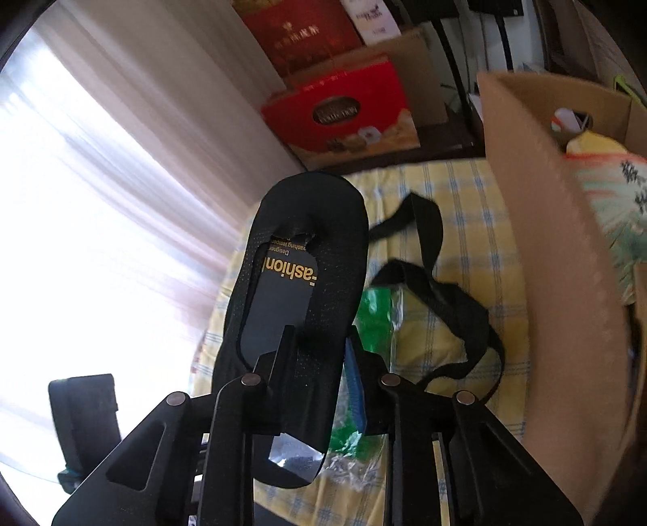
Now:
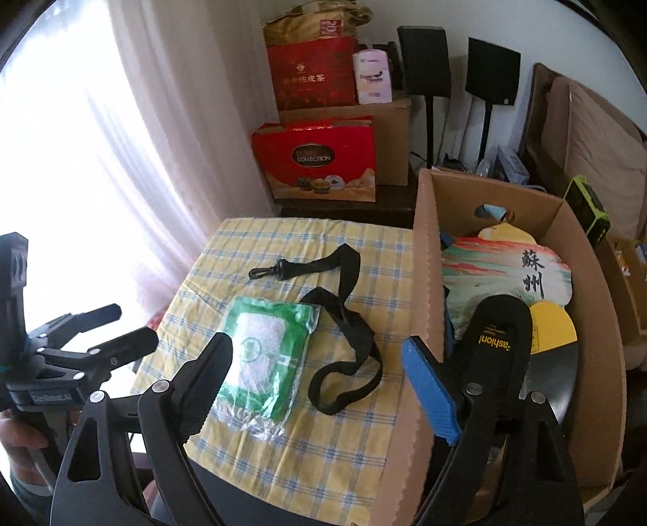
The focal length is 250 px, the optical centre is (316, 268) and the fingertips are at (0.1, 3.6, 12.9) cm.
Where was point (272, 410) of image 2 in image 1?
[357, 447]
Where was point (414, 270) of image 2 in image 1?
[511, 207]
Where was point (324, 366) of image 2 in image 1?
[424, 374]
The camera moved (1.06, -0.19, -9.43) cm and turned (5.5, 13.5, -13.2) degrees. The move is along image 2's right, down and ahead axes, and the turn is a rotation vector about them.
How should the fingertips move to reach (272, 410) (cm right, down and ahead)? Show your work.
Match in image 1: (357, 447)
Lens distortion: too large to triangulate
Depth by eye ≈ 22.7 cm
Right of the camera ≈ -4.6 cm
Down from the camera ≈ 14.8 cm
Offset = (right, down, depth) - fingertips = (-4.6, 14.8, 22.7) - (0.1, 3.6, 12.9) = (-4.7, 11.2, 9.8) cm
If I closed now, would that point be between the fingertips? no
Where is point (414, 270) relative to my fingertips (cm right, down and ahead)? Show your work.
Match in image 1: (511, 207)
Lens distortion: too large to triangulate
Depth by eye ≈ 30.9 cm
Right of the camera ≈ 12.7 cm
Down from the camera ≈ 0.3 cm
Offset = (right, down, depth) - fingertips = (12.7, 0.3, 30.9) - (0.1, 3.6, 12.9) = (12.6, -3.3, 18.0) cm
If I closed now, would that point be between the fingertips? no
